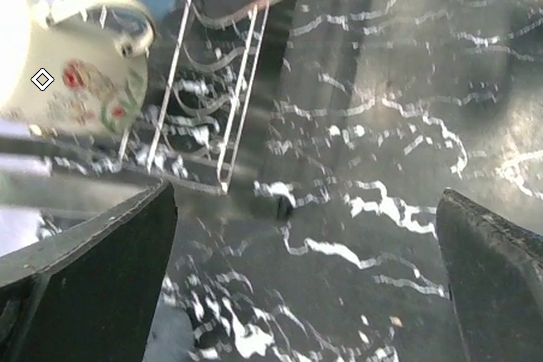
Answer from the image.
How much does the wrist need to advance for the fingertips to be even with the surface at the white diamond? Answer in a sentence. Looking down the gripper's axis, the fingertips are behind the surface at the white diamond by 0.183 m.
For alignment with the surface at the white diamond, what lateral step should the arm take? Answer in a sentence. The side offset from the fingertips to the surface at the white diamond works out to 0.203 m left.
